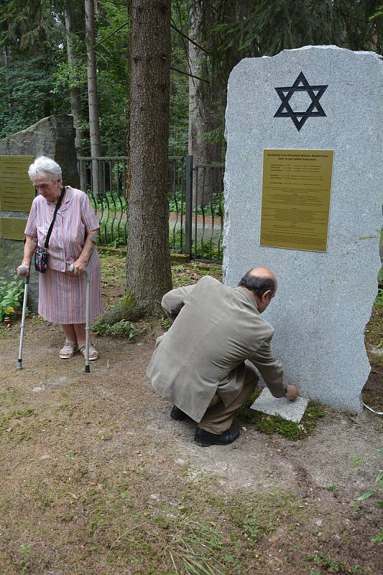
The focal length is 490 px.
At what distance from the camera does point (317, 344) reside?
3.70 meters

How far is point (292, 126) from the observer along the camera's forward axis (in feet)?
11.4

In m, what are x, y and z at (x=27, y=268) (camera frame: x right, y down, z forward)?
(-1.50, -0.17, 4.49)

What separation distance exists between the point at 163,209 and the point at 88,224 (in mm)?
1144

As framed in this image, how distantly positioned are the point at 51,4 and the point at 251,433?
640 cm

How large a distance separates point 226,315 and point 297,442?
1079mm

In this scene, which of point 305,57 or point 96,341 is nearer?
point 305,57

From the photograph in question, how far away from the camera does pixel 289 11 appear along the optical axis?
5746 mm

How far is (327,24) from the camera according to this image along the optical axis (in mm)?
5883

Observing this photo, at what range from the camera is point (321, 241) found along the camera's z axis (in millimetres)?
3523

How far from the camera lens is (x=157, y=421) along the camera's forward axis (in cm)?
364

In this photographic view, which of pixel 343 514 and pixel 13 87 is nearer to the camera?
pixel 343 514

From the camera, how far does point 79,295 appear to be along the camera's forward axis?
457 cm

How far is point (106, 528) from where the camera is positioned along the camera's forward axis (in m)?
2.57

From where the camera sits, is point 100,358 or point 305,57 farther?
point 100,358

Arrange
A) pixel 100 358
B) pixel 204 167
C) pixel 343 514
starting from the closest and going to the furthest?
pixel 343 514 → pixel 100 358 → pixel 204 167

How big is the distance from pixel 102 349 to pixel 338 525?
3.00 m

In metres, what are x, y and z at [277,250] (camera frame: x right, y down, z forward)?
(0.65, -0.28, 3.74)

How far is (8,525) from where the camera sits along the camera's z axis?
2.60 metres

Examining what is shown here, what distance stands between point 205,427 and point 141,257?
2459mm

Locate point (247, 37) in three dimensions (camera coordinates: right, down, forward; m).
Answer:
(0.65, -2.89, 5.66)

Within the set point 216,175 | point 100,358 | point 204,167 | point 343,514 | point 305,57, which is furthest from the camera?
point 216,175

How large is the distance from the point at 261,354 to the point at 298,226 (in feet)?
3.50
